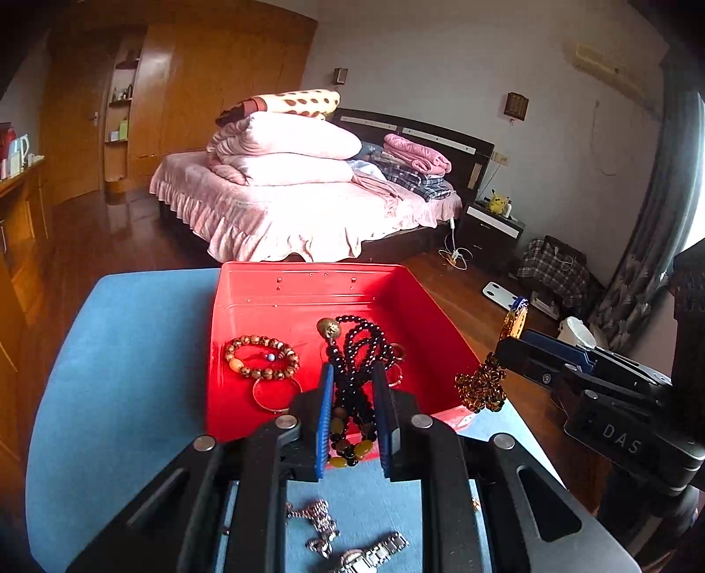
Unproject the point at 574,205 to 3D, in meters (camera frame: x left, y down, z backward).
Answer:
(-1.883, -0.806, -1.617)

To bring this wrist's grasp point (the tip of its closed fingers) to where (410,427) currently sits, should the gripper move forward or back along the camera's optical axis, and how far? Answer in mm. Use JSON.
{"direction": "back", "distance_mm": 57}

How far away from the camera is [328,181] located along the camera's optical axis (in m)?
1.26

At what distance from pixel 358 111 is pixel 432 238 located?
6.158ft

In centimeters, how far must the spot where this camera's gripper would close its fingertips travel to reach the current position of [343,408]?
2.7

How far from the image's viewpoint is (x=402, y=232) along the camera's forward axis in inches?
60.65

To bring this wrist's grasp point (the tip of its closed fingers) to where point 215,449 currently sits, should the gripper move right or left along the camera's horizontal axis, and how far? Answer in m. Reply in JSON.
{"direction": "left", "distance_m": 0.037}

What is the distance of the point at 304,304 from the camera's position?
37.2cm

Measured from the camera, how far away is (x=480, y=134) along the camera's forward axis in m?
1.93

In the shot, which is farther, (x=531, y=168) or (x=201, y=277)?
(x=531, y=168)

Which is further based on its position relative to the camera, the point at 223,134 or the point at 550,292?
the point at 550,292

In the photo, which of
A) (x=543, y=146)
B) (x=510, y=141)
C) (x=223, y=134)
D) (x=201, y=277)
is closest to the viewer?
(x=201, y=277)

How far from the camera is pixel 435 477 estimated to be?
50 mm

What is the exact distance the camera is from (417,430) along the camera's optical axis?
71 mm

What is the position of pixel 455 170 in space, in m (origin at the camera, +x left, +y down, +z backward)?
(-0.950, -1.198, -2.163)

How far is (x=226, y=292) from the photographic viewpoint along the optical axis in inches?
11.97

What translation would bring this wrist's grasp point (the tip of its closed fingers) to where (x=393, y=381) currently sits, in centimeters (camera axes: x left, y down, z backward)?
(-4.7, 5.8, -16.8)

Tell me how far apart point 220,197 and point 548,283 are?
2.25 meters

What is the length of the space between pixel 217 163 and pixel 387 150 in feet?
3.82

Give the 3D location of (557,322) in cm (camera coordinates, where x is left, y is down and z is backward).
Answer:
(-156.5, 17.1, -163.1)

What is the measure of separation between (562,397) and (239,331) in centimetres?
31.9

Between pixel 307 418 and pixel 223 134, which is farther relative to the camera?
pixel 223 134

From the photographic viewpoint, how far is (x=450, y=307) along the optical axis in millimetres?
1470

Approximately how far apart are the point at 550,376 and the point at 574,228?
2480mm

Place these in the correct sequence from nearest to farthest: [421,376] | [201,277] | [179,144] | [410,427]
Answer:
[410,427] → [421,376] → [201,277] → [179,144]

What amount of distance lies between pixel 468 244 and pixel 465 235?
7.5 cm

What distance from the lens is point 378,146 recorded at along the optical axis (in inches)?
93.21
